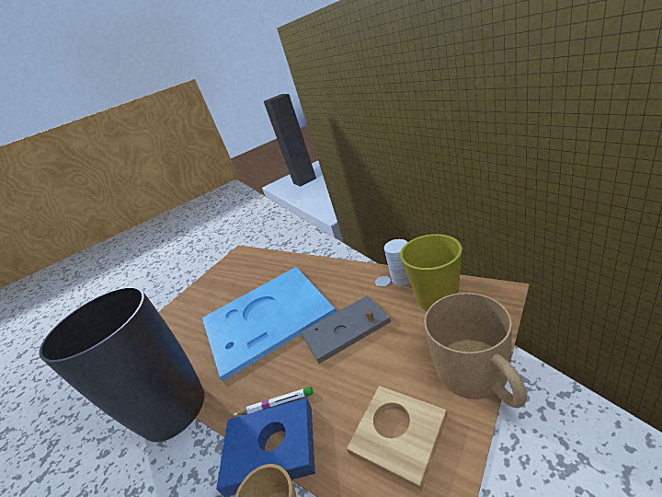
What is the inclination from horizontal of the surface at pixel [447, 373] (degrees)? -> 87
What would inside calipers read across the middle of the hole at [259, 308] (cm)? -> 5.4
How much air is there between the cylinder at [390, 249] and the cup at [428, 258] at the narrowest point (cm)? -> 1.9
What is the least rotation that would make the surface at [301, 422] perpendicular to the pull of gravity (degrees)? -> 0
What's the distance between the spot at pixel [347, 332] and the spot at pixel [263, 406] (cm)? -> 12.8
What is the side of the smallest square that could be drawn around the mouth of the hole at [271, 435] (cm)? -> 2.8
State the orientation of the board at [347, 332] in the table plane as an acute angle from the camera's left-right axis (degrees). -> 25
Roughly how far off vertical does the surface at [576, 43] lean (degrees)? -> 0
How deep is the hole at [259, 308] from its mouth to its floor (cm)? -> 0.5
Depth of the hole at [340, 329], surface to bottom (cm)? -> 0.3
